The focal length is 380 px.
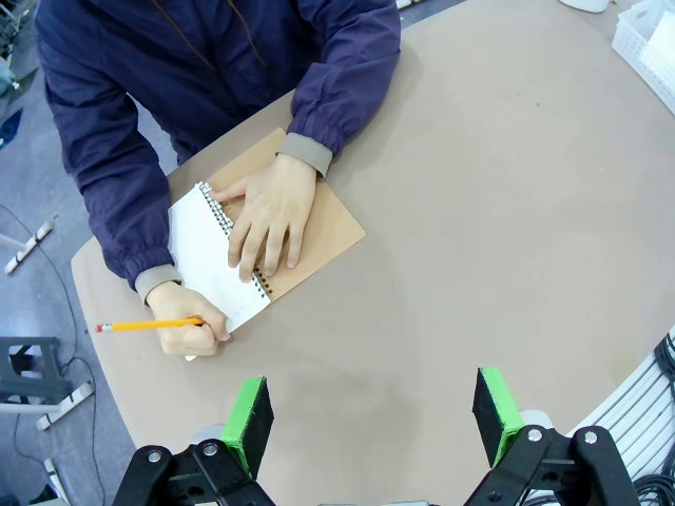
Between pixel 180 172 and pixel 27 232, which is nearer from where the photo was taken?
pixel 180 172

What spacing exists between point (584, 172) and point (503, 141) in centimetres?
12.2

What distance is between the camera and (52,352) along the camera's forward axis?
57.30 inches

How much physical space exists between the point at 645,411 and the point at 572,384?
28.5 centimetres

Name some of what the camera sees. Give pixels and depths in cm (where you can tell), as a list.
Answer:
- pencil (149, 326)
- spiral notebook (206, 258): 48.9 cm

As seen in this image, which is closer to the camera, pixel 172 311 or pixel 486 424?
pixel 486 424

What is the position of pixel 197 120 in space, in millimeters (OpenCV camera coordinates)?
(-225, -223, 564)

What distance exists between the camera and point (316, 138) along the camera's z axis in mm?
450

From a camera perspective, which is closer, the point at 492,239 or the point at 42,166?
the point at 492,239

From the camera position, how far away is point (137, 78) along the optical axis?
430 mm

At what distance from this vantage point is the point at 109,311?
1.651 ft

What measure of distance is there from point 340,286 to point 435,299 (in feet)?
0.369

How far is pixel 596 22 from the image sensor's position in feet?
1.587

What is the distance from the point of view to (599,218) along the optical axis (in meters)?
0.412

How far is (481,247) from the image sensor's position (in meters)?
0.433

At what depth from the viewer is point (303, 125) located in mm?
449

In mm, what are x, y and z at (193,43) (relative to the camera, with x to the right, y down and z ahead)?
(-192, -287, 430)

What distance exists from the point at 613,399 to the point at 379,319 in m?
0.428
